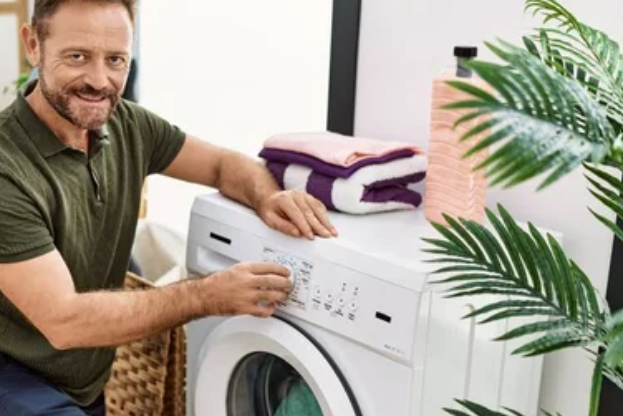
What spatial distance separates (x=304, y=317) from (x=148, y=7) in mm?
1515

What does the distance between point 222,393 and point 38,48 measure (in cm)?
73

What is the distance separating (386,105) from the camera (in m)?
2.09

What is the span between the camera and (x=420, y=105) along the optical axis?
79.3 inches

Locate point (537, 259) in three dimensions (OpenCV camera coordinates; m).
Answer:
(0.28, 0.06, 1.22)

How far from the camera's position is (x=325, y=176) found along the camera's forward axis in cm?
181

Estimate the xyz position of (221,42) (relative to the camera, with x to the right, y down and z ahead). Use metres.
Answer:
(-0.25, -0.45, 2.62)

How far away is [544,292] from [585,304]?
59mm

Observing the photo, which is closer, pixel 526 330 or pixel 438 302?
pixel 526 330

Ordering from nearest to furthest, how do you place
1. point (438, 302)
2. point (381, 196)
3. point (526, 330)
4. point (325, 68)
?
1. point (526, 330)
2. point (438, 302)
3. point (381, 196)
4. point (325, 68)

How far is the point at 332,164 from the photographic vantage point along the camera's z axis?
1789 mm

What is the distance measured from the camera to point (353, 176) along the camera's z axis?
5.81 feet

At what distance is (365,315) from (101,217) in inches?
22.4

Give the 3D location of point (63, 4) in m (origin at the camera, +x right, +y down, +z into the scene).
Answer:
(-0.43, -0.35, 1.67)

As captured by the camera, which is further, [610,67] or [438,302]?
[438,302]

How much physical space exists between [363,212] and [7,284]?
2.13ft

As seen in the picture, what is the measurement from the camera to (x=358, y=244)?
161cm

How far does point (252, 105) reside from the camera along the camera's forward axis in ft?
8.29

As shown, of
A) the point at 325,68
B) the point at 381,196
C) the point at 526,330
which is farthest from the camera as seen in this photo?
the point at 325,68

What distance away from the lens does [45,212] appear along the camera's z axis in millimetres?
1645

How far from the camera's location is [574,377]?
1816 millimetres

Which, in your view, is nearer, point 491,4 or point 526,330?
point 526,330

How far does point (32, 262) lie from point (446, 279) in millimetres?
692
